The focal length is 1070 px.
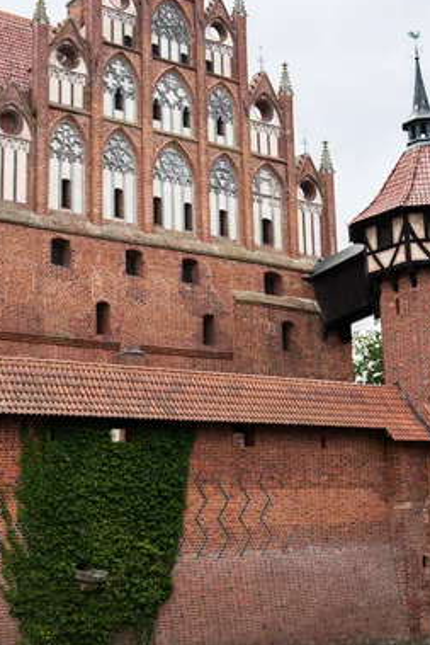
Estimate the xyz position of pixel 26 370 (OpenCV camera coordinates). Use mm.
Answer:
(-2362, 593, 13535)

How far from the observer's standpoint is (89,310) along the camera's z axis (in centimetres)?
1823

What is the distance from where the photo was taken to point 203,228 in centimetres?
1997

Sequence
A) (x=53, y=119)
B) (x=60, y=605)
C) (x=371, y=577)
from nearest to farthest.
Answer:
(x=60, y=605), (x=371, y=577), (x=53, y=119)

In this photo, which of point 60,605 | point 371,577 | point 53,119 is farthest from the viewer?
point 53,119

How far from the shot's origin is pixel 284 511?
15.1 metres

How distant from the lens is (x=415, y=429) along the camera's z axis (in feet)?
54.4

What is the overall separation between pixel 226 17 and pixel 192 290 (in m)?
5.87

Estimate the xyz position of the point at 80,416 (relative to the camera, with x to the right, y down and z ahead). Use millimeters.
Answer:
(-1662, 1156, 13386)

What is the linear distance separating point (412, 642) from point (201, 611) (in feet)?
12.7

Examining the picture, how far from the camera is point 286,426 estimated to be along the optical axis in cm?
1533

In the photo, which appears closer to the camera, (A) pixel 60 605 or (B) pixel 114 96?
(A) pixel 60 605

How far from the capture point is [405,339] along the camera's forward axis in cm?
1769

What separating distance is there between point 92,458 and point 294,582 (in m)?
3.54

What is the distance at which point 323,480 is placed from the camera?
15646mm

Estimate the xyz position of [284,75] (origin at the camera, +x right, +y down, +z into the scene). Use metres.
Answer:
(1.45, -5.12, 22.08)

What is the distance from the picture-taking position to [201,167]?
2014cm

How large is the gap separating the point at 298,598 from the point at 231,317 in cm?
634

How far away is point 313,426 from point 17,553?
478 cm

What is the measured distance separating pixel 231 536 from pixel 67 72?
9.08 metres

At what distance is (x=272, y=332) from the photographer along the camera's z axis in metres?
20.0

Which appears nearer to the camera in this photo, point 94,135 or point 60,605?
point 60,605

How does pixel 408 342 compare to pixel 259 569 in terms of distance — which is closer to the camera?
pixel 259 569
